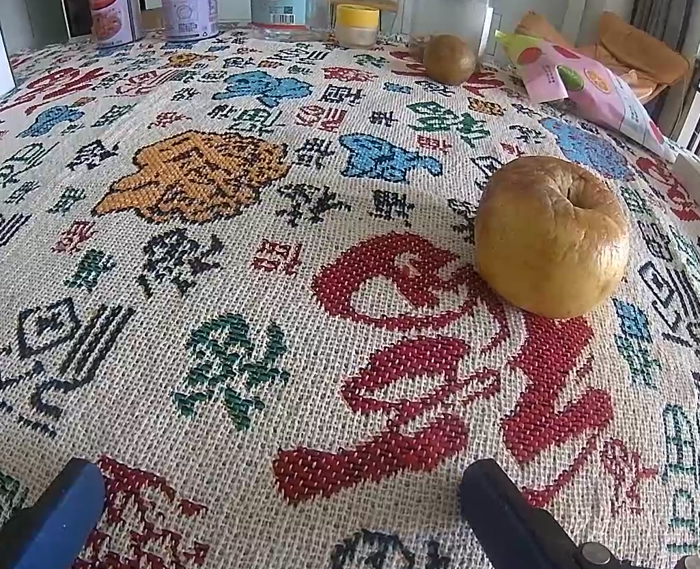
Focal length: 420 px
For pixel column 94, row 514 and pixel column 523, row 344, whose distance to the camera is larger?

pixel column 523, row 344

Need to know how much deeper pixel column 545, row 136 is than pixel column 183, row 441. Measure in cm.

approx. 19.0 centimetres

From the camera, how far is pixel column 7, row 491, in cm?

approx. 8.3 centimetres

What distance is pixel column 600, row 344 from the camera at, in cm?

approx. 15.5 centimetres

